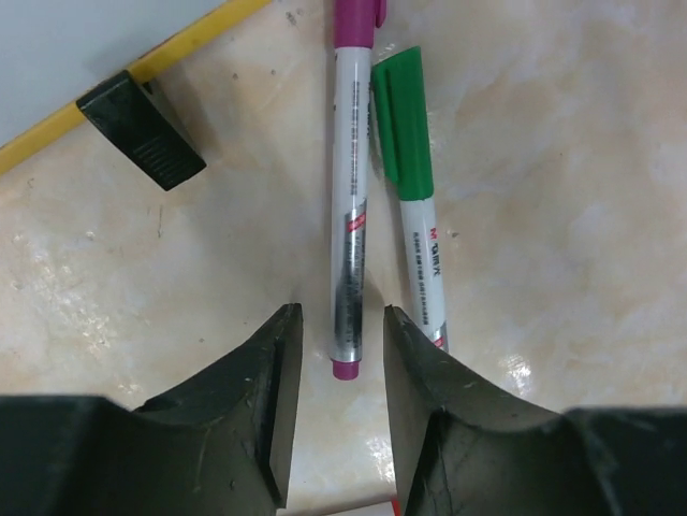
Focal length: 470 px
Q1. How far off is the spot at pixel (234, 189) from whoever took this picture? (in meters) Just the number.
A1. 0.139

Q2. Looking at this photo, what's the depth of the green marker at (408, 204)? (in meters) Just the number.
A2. 0.141

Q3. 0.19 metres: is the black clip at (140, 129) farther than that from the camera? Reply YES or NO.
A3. NO

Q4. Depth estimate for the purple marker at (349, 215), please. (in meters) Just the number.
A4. 0.137

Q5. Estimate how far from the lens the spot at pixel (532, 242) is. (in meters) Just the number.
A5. 0.156

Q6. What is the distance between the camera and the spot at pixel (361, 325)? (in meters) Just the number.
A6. 0.150

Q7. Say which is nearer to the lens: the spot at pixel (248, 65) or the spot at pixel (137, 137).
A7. spot at pixel (137, 137)

